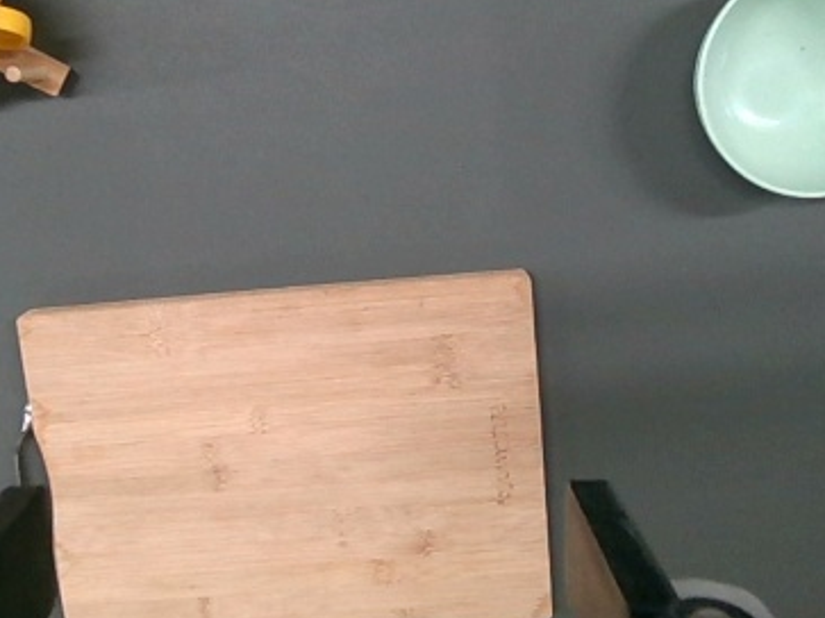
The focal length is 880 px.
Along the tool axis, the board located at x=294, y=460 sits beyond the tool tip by 0.40 m.
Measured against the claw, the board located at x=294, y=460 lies left.
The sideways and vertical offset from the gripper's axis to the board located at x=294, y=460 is 0.04 m to the left and 0.14 m down.
